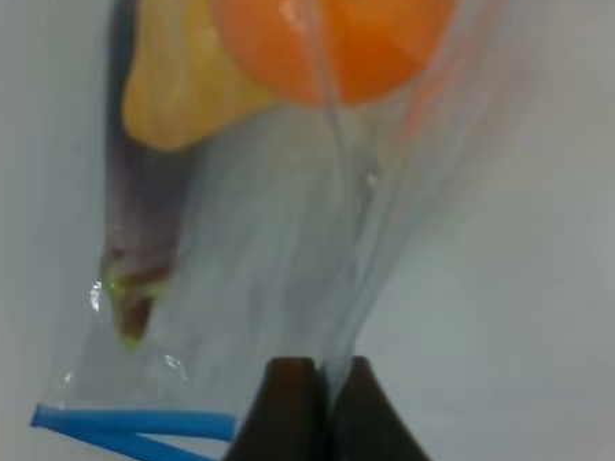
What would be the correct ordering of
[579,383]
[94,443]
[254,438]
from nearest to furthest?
[254,438] < [579,383] < [94,443]

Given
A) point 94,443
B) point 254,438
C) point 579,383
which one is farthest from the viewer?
point 94,443

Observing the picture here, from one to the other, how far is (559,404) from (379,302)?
7.4 cm

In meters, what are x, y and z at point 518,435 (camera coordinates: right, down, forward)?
(0.062, 0.061, 0.252)

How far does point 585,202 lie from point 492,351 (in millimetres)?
55

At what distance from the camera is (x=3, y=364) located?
43.5cm

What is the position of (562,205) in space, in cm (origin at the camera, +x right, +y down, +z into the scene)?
(7.8, -0.8, 26.0)

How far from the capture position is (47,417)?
1.332 ft

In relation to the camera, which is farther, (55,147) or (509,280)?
(55,147)

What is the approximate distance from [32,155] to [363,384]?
376 millimetres

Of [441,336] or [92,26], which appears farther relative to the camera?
[92,26]

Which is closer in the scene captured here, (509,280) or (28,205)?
(509,280)

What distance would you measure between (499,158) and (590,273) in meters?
0.049

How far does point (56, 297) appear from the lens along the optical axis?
41.5 cm

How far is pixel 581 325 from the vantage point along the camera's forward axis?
0.251 metres

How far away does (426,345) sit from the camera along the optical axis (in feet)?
0.927

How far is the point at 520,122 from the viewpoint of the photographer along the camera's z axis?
27.3cm

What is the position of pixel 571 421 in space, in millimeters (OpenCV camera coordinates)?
(75, 55, 244)

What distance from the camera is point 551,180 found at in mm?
263

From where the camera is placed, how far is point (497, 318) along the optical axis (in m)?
0.269

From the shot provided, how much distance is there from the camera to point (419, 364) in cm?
28.2

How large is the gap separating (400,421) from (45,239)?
35.9 centimetres

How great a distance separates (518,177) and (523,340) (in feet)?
0.170
